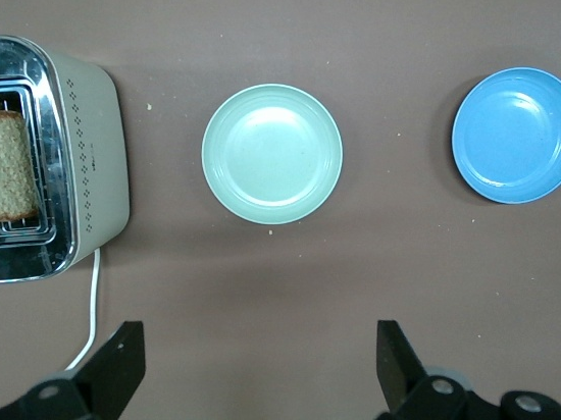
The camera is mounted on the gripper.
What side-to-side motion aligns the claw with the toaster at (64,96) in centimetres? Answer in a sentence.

Compared with the fingertips, the toaster sits off to the side by 21.7 cm to the left.

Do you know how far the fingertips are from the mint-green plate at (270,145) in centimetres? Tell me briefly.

The mint-green plate lies roughly 42.6 cm from the fingertips.

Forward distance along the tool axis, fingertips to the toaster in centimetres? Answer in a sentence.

To be level with the toaster, the gripper must still advance 24.8 cm.

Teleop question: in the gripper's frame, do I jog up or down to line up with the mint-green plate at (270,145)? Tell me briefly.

It's up.

